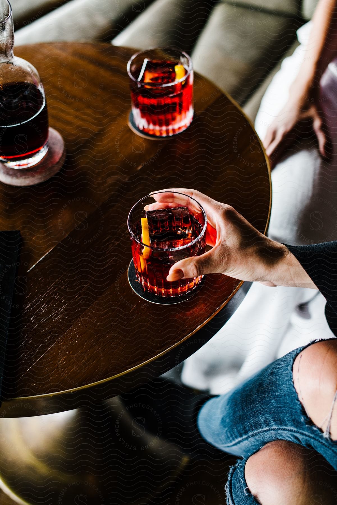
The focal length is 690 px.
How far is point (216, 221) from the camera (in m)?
0.784
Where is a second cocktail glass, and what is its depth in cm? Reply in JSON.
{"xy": [165, 240], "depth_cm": 77.6}
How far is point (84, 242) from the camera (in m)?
0.801
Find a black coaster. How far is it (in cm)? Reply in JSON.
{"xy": [151, 295], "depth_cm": 76.1}
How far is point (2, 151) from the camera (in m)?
0.830
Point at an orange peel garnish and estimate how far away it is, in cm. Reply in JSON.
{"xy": [145, 238], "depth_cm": 76.5}
